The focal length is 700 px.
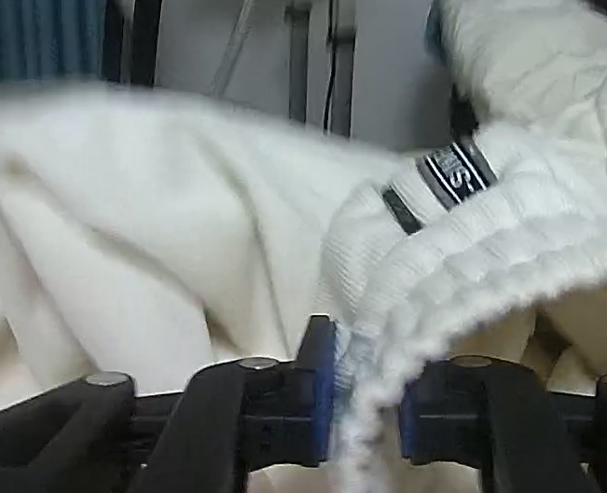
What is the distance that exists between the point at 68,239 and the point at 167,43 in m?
1.401

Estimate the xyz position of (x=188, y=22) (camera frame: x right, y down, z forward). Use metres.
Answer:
(-0.259, -0.487, 1.473)

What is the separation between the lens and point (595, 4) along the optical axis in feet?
3.412

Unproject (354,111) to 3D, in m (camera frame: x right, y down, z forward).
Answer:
(0.115, -0.304, 1.551)

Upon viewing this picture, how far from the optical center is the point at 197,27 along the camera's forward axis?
58.00 inches

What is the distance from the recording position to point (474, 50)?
1000 mm

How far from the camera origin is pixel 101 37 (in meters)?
1.500

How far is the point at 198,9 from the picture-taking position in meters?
1.453

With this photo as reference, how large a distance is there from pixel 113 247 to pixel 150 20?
920 millimetres

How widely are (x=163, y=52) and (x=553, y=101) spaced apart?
0.933 m

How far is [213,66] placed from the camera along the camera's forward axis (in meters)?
1.493

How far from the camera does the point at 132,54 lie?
1.057 m

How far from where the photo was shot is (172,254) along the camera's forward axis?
0.687 ft

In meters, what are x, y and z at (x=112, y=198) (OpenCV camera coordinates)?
(-0.059, -0.014, 0.211)

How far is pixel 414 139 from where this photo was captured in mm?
1572

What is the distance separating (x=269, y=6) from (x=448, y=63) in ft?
1.581
